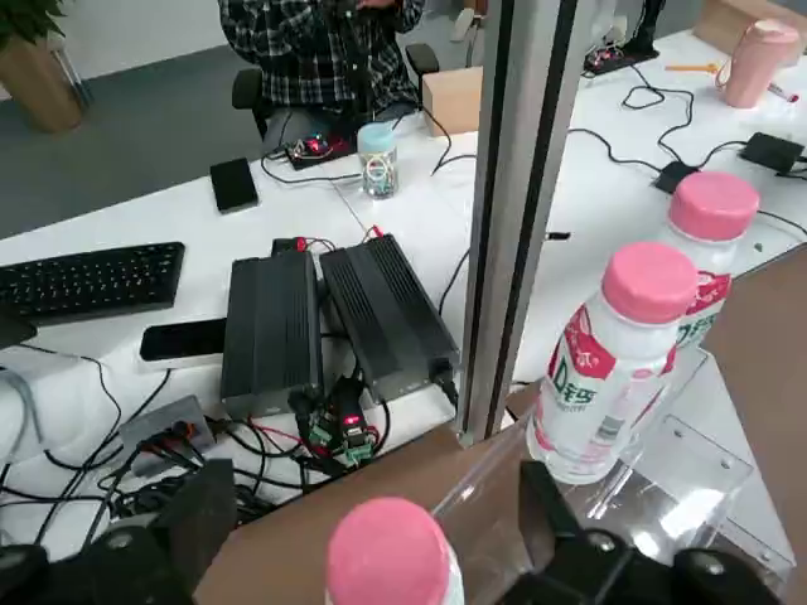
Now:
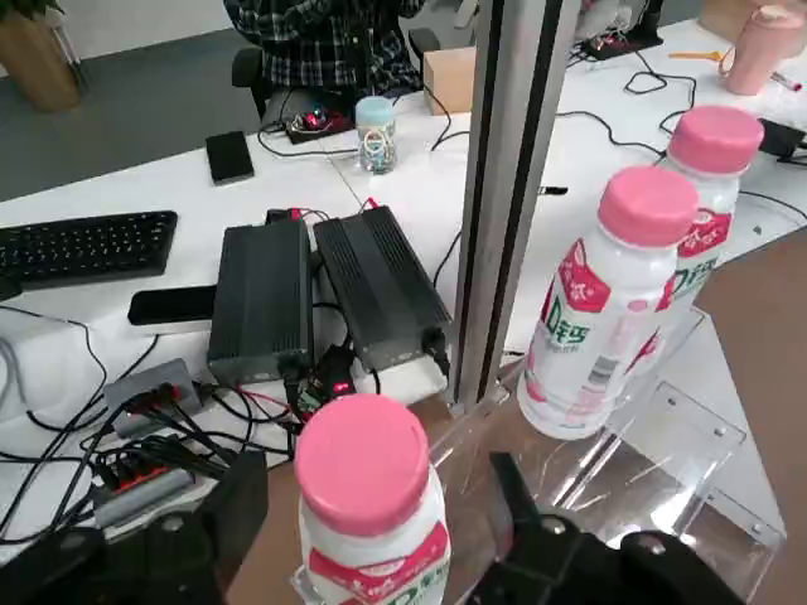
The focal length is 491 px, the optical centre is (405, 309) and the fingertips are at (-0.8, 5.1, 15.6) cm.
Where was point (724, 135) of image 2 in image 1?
[721, 207]
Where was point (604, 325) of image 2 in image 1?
[610, 390]
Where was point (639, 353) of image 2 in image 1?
[645, 409]
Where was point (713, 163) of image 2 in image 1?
[711, 232]
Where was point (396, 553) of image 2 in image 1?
out of view
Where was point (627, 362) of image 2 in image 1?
[633, 418]
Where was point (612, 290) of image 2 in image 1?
[616, 360]
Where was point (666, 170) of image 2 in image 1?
[666, 242]
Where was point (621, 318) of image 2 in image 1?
[626, 384]
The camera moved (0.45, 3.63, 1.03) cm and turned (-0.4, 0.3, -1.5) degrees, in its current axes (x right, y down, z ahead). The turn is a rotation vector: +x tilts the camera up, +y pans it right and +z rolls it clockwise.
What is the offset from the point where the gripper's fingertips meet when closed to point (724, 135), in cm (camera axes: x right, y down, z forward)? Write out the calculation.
Same point in image 1: (721, 207)
Lens distortion: small
With the camera's turn undone = (721, 207) rotated by (0.4, -0.3, 1.5) degrees = (720, 212)
Shift in y = 212 - 135 = 77 px
Pixels from centre = 212 - 309 = -97 px
Depth = (focal length × move down - pixels from centre × move ahead) / shift = (491 × 3.63 - (-97) × 1.03) / 77 = (1782.33 - (-99.91)) / 77 = 1882.24 / 77 = 24.4 cm
Right of the camera ≈ 16.0 cm
Down from the camera ≈ -8.8 cm
From the fingertips = (right, down, depth) - fingertips = (16.0, -8.8, 24.4) - (-0.8, 5.1, 15.6) = (16.8, -13.9, 8.8) cm
Would closing now pinch that exact spot? no
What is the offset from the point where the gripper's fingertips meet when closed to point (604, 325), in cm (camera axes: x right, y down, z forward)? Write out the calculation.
Same point in image 1: (610, 390)
Lens distortion: small
With the camera's turn undone = (610, 390) rotated by (0.4, -0.3, 1.5) degrees = (605, 392)
Shift in y = 392 - 325 = 67 px
Pixels from centre = 392 - 309 = 83 px
Depth = (focal length × move down - pixels from centre × move ahead) / shift = (491 × 3.63 - 83 × 1.03) / 67 = (1782.33 - 85.49) / 67 = 1696.84 / 67 = 25.3 cm
Right of the camera = (x - centre x) × depth / focal length = (604 - 405) × 25.3 / 491 = 10.3 cm
Down from the camera = (y - centre y) × depth / focal length = (325 - 309) × 25.3 / 491 = 0.8 cm
From the fingertips = (right, down, depth) - fingertips = (10.3, 0.8, 25.3) - (-0.8, 5.1, 15.6) = (11.1, -4.3, 9.7) cm
Would closing now pinch that exact spot? no
